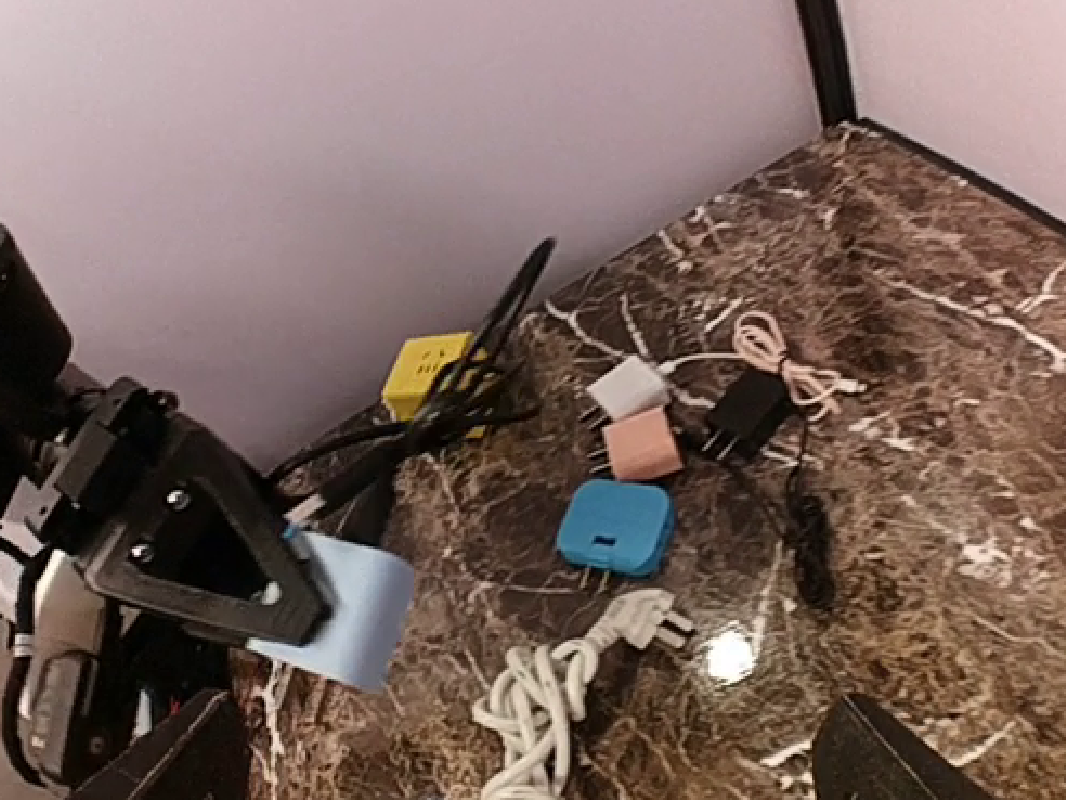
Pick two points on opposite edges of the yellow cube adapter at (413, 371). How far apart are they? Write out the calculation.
True span ≈ 6.9 cm
Opposite edges: (388, 406), (443, 334)
Span in pixels = √((443 - 388)² + (406 - 334)²) = 91 px
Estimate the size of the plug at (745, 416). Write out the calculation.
True span ≈ 6.3 cm
Opposite edges: (714, 454), (778, 378)
Span in pixels = √((778 - 714)² + (454 - 378)²) = 99 px
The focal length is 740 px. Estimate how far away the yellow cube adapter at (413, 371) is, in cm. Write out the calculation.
Distance from the camera = focal length · true span / span in pixels = 740 · 6.9 / 91 = 56.1 cm
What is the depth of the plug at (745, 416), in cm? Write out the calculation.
Distance from the camera = focal length · true span / span in pixels = 740 · 6.3 / 99 = 47.1 cm
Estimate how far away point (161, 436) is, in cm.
23.1
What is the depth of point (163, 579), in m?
0.216
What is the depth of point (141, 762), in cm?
6.9
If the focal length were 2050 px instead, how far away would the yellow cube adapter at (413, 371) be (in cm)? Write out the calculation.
Distance from the camera = focal length · true span / span in pixels = 2050 · 6.9 / 91 = 155.4 cm
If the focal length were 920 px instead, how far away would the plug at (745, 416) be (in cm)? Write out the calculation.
Distance from the camera = focal length · true span / span in pixels = 920 · 6.3 / 99 = 58.5 cm
